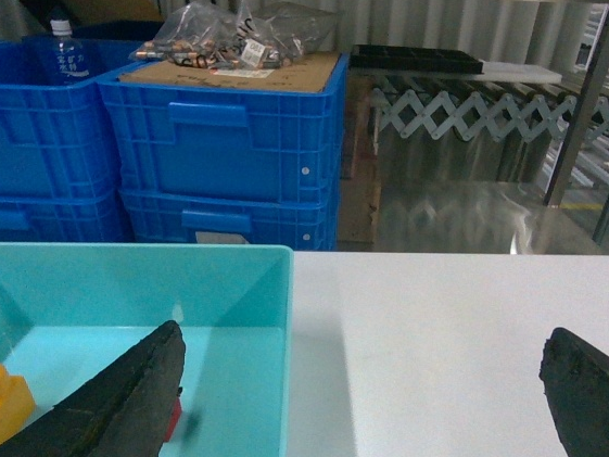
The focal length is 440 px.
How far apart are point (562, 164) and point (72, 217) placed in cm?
131.2

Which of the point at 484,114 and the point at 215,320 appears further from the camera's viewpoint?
the point at 484,114

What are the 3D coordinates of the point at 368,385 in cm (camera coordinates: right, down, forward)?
(6.1, 15.1, 41.0)

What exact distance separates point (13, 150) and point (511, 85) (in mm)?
1543

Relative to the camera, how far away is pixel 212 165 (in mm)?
630

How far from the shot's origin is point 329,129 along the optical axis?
2.002ft

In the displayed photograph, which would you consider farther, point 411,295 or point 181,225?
point 181,225

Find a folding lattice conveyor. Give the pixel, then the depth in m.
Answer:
(478, 111), 1.485 m

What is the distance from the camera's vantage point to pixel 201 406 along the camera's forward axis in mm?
379

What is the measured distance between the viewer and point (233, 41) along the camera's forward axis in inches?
30.48

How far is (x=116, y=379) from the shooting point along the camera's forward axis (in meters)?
0.08

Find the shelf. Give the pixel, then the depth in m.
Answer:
(588, 100), 1.207 m

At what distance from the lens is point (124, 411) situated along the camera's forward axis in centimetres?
7.3

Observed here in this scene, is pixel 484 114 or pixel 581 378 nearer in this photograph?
pixel 581 378

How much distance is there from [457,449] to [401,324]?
0.509ft

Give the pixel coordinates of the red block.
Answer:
[173,418]

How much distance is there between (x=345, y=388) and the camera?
406 millimetres

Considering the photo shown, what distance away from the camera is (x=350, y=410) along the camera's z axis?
0.38 metres

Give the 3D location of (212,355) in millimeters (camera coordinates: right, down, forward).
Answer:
(-91, 126, 430)

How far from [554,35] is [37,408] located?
2337mm
